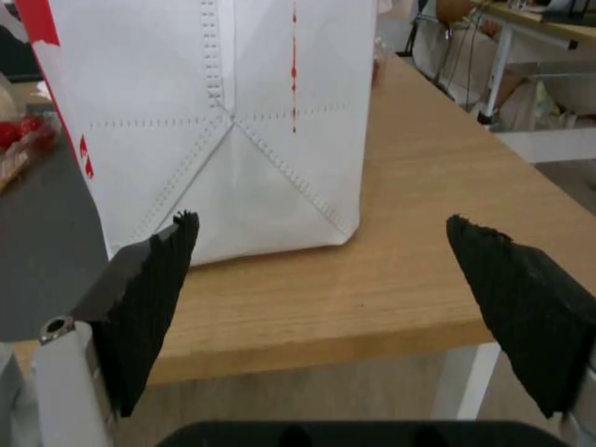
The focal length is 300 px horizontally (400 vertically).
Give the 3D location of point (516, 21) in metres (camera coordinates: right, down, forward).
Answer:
(0.787, -0.551, 1.086)

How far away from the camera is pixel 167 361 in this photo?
8.08 inches

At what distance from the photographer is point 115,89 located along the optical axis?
187 millimetres

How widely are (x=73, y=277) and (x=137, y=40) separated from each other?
16.1 centimetres

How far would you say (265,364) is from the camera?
21.5cm

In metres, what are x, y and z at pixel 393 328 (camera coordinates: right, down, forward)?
(0.069, 0.057, 0.219)

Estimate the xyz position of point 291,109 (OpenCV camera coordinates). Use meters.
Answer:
(-0.005, -0.059, 0.207)

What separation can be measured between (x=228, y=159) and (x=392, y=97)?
41.0 centimetres

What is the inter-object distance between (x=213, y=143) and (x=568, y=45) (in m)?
1.160

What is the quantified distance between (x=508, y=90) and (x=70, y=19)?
1.820 meters

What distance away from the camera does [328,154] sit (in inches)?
9.05

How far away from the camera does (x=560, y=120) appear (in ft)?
5.106

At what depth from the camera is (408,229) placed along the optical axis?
0.291 meters

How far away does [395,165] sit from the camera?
370mm

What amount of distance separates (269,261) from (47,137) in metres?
0.331

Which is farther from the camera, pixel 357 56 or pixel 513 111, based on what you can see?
pixel 513 111

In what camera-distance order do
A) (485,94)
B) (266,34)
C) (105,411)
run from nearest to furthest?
(105,411) → (266,34) → (485,94)

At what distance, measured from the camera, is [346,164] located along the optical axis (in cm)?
24.0

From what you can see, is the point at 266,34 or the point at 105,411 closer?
the point at 105,411

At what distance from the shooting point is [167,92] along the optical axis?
0.624 ft

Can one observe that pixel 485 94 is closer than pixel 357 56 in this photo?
No

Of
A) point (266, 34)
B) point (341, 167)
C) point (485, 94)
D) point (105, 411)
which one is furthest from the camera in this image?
point (485, 94)

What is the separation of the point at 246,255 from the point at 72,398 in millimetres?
195
